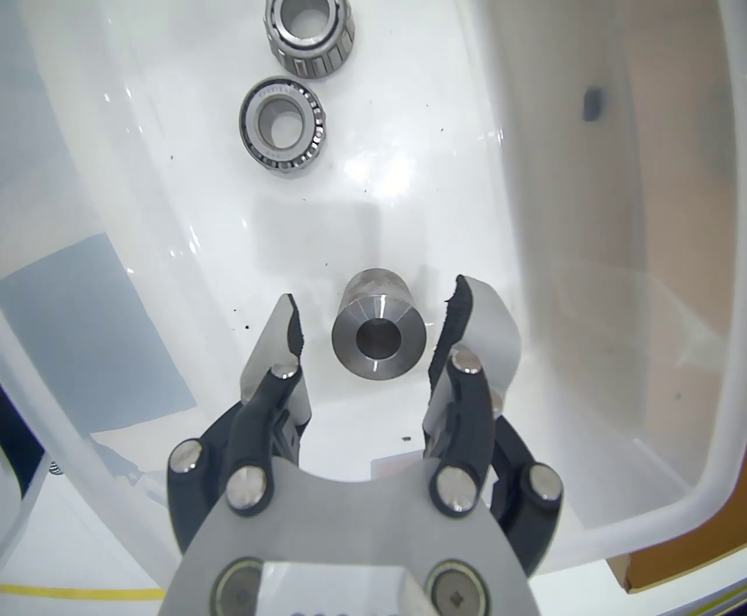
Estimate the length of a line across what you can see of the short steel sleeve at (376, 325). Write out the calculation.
Actual span ≈ 3.4 cm
Endpoints: (333, 345), (414, 308)
Span in the image = √((414 − 333)² + (345 − 308)²) = 89 px
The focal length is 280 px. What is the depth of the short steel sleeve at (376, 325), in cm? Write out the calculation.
Depth = focal length × actual span ÷ span in the image = 280 × 3.4 ÷ 89 = 10.7 cm
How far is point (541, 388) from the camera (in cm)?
16.8
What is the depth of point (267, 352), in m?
0.094
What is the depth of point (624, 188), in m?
0.080
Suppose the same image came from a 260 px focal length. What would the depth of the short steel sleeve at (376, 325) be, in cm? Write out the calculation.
Depth = focal length × actual span ÷ span in the image = 260 × 3.4 ÷ 89 = 9.9 cm
